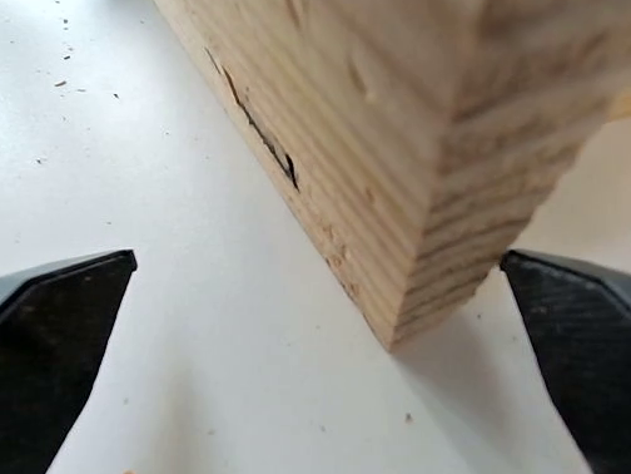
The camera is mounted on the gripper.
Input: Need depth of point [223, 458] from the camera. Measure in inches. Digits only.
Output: 3.4
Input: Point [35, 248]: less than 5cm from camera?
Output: No
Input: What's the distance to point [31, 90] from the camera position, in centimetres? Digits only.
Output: 15.3
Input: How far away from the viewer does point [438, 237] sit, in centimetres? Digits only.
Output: 5.4
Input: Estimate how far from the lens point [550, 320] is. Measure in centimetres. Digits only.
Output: 7.3
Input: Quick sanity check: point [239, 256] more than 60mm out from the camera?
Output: Yes
